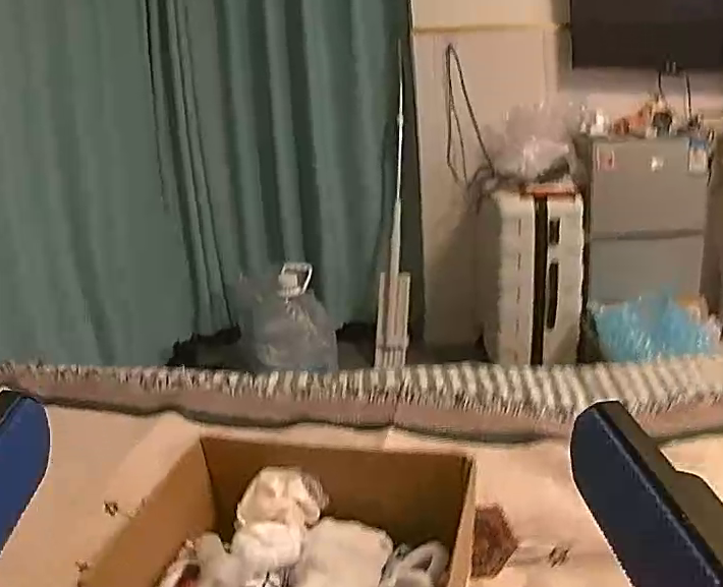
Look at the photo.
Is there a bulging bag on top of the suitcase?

Yes, a bulging plastic bag is resting on top of it.

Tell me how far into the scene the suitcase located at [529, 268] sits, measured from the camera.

182 cm.

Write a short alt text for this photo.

An open box of pale items sits between two blue gripper fingers, with a curtain and household belongings in the background.

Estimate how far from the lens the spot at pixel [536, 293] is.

185 cm.

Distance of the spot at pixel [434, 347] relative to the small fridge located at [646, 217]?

92 cm.

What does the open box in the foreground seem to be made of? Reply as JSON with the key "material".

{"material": "cardboard"}

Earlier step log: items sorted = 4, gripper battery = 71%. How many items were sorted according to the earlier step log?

4 items

